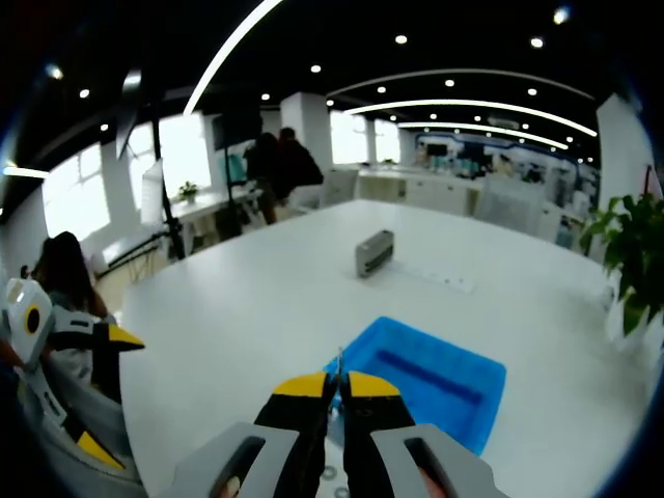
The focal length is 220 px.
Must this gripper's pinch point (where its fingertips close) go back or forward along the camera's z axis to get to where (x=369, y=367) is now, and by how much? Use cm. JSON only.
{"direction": "forward", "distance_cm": 12.4}

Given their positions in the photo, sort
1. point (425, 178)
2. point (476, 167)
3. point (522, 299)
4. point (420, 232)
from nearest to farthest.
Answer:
point (522, 299) < point (420, 232) < point (425, 178) < point (476, 167)

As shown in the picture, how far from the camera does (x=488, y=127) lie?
351.0cm

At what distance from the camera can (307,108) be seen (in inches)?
120.08

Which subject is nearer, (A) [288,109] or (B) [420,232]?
(B) [420,232]

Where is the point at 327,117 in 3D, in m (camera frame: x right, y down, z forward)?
(-0.137, -2.716, 3.404)

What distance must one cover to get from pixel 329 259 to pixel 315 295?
14.6 cm

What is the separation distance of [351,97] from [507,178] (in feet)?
13.03

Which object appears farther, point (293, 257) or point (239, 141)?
point (239, 141)

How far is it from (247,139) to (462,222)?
5.362ft

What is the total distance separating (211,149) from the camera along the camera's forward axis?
122.92 inches

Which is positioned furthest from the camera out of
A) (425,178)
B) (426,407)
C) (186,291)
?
(425,178)

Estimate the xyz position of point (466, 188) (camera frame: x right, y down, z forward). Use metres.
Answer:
(1.422, -0.827, 1.965)

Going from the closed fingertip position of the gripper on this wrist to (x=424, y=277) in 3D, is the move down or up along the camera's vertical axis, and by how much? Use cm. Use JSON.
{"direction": "up", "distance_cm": 3.5}

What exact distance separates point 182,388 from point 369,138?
5909 millimetres

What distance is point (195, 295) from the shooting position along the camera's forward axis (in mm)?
419

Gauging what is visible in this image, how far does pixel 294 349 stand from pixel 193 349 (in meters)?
0.17

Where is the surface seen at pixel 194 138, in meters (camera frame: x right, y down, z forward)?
(-2.467, -2.224, 2.809)

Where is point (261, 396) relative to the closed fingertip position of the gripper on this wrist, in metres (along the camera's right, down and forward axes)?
(-0.091, 0.096, 0.092)

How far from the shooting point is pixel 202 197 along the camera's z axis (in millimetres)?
2568

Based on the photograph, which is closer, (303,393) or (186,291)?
(303,393)

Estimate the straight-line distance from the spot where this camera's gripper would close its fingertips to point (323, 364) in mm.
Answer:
152

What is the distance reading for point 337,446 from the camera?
0.16 m

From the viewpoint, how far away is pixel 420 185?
232.8 cm

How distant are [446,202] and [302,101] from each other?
9.313 ft

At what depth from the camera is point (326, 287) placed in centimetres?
42.3

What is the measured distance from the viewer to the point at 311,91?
2.96 m
